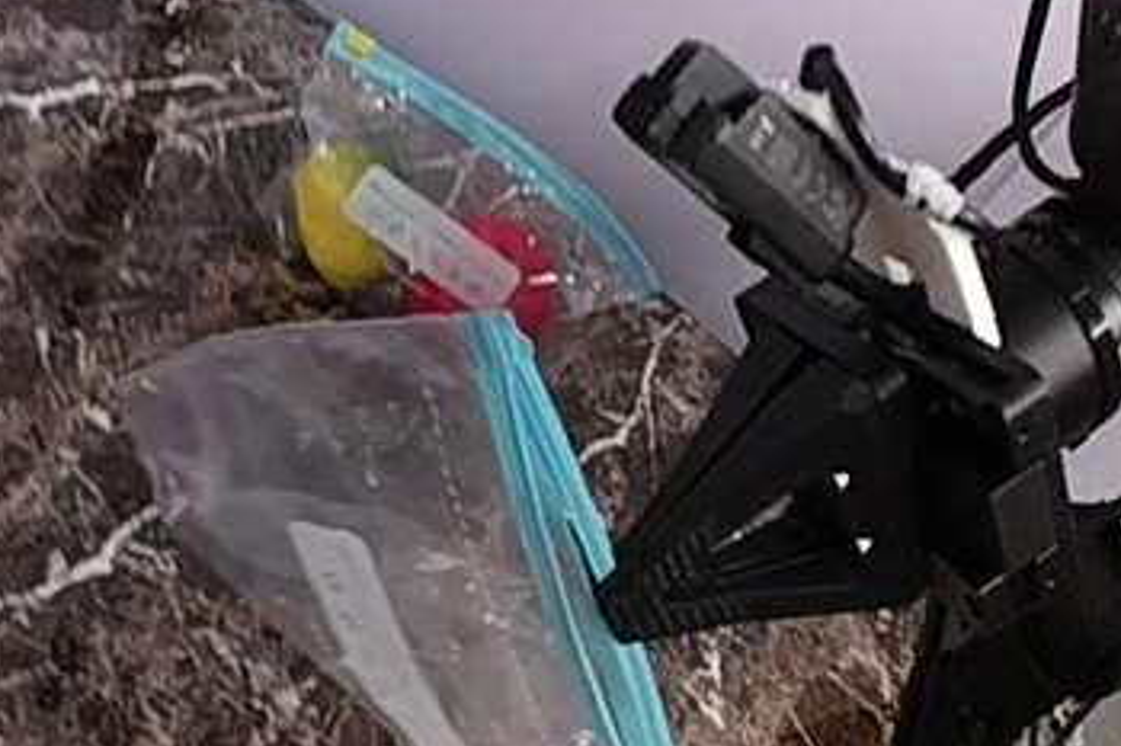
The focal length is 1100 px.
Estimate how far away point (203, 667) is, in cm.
37.1
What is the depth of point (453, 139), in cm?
50.4
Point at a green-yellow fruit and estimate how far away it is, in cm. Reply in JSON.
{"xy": [350, 260], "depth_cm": 52.1}
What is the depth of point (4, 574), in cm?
35.7
